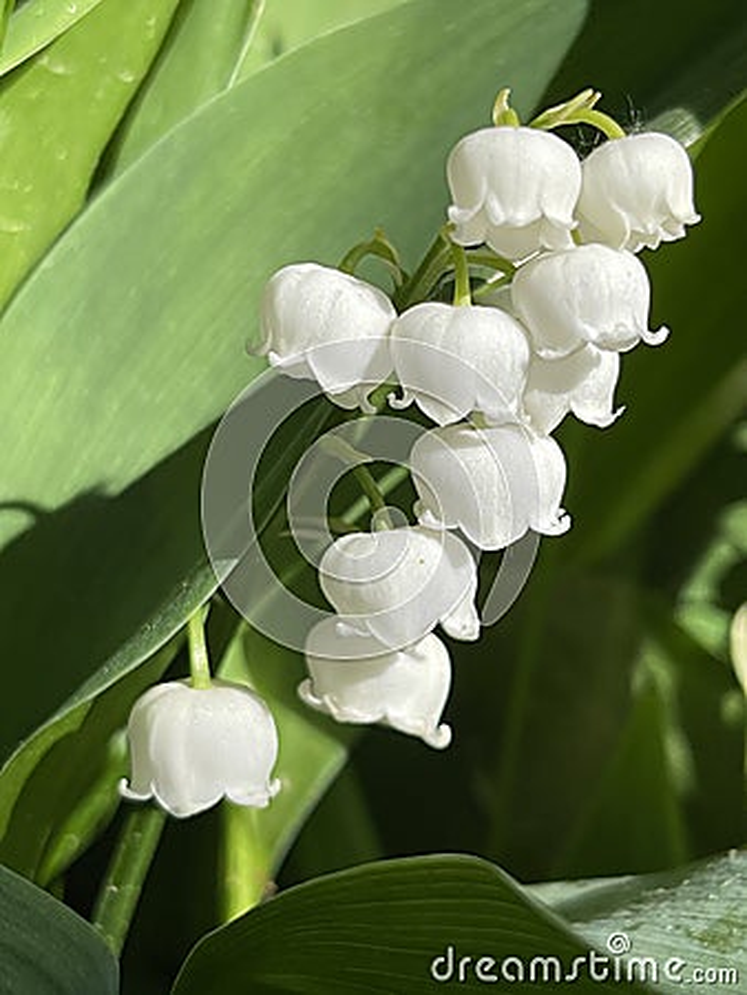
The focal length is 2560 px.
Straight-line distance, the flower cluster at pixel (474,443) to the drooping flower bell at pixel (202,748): 2.3 centimetres.
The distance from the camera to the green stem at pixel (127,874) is 14.8 centimetres.
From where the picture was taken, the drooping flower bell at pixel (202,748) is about 14.0 centimetres away.
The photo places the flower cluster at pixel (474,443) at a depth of 13.3 centimetres.
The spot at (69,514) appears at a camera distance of 15.3 centimetres.
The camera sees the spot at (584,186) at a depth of 13.3 centimetres.
